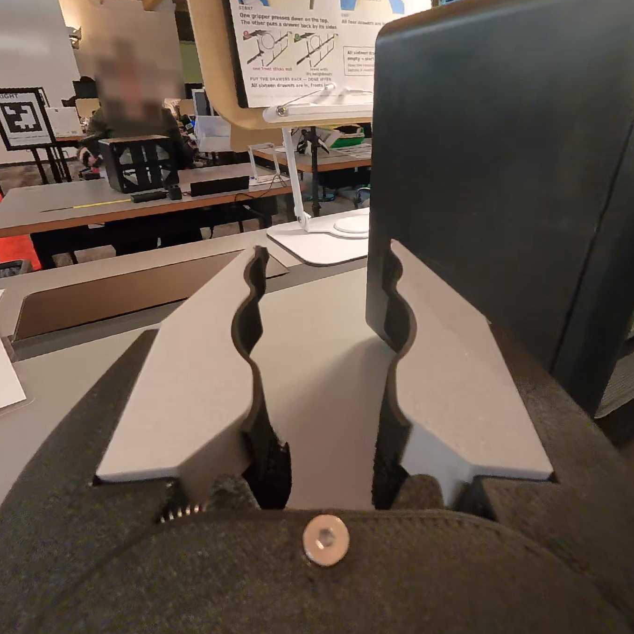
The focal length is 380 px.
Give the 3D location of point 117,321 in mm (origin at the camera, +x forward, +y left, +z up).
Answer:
(341, 176, -1)

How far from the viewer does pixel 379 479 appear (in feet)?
0.652

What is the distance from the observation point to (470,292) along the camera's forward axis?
0.617 feet

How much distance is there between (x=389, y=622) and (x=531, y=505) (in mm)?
29

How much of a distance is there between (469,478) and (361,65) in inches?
21.44

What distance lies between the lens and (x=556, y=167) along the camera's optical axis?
131 millimetres

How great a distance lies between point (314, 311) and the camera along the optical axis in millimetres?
346

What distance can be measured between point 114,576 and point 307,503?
0.505ft

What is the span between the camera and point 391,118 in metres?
0.205

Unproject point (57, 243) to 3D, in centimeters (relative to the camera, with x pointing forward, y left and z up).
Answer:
(146.3, 100.0, 29.8)

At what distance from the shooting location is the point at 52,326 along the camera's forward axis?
1.113 ft

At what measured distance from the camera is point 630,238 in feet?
0.391

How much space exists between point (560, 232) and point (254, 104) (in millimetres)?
397

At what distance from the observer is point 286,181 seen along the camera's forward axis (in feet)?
5.662

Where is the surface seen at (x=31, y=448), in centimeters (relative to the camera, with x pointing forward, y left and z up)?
(22.7, 16.2, -7.3)

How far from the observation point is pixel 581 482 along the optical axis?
62 mm
